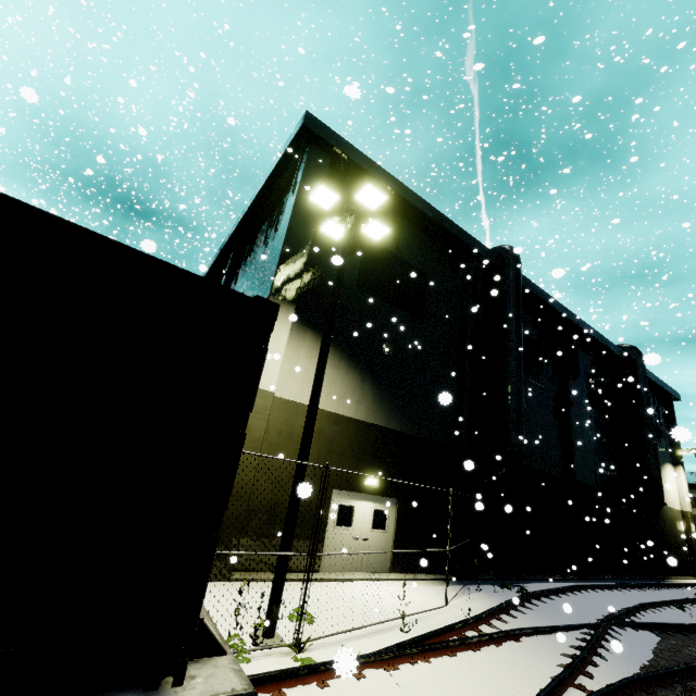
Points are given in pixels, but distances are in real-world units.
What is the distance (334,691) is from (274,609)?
1980 millimetres

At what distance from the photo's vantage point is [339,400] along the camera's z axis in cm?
1270

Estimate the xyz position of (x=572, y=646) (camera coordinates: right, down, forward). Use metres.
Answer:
(5.10, 6.78, 7.91)

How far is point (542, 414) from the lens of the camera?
20500 mm

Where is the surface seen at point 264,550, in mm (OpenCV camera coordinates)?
(-2432, 5928, 10172)

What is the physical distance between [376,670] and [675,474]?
40.7 feet

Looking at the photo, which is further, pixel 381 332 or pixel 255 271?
pixel 255 271

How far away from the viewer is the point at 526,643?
7.76m

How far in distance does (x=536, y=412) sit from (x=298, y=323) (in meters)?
15.6

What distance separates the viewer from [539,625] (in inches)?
354

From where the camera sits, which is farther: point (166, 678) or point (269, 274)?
point (269, 274)

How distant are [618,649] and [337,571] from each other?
7596 millimetres

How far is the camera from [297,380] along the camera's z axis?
39.0 feet

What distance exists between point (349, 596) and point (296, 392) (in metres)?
6.04

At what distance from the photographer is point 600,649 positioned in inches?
314

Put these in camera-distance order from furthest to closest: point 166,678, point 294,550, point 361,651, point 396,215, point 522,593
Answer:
point 396,215 → point 522,593 → point 294,550 → point 361,651 → point 166,678

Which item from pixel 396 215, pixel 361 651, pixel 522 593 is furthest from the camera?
pixel 396 215

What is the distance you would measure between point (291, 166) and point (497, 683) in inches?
671

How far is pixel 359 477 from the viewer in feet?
41.0

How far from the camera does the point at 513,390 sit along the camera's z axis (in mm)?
16047

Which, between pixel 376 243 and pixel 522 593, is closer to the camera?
pixel 522 593

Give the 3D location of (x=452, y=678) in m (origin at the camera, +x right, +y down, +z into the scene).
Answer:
(1.75, 5.50, 5.80)

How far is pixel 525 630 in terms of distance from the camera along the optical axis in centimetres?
814
